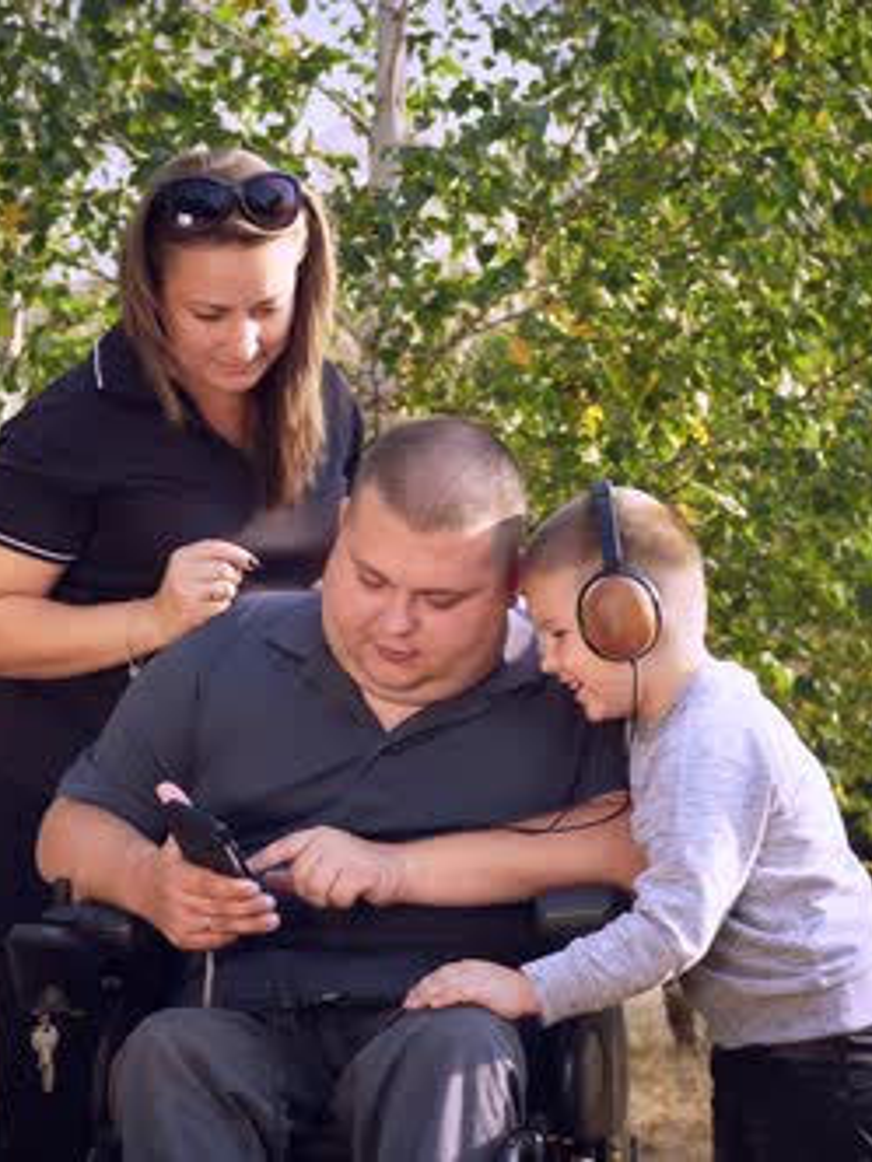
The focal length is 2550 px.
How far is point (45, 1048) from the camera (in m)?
3.293
